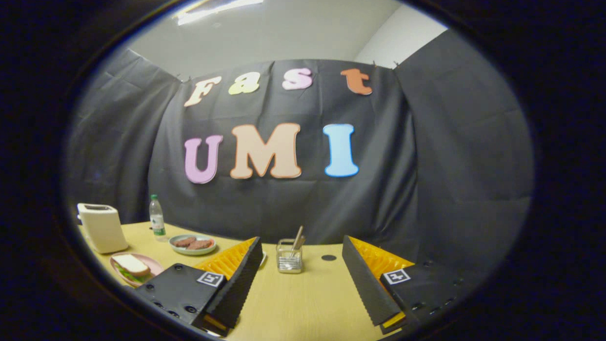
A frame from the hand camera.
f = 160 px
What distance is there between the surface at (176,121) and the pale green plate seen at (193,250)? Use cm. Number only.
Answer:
98
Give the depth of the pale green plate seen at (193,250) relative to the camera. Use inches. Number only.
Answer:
15
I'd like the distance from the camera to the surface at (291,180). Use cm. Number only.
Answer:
76
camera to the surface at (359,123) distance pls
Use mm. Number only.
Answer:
804
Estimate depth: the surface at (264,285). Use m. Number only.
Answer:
0.30
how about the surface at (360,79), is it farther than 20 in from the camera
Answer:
yes
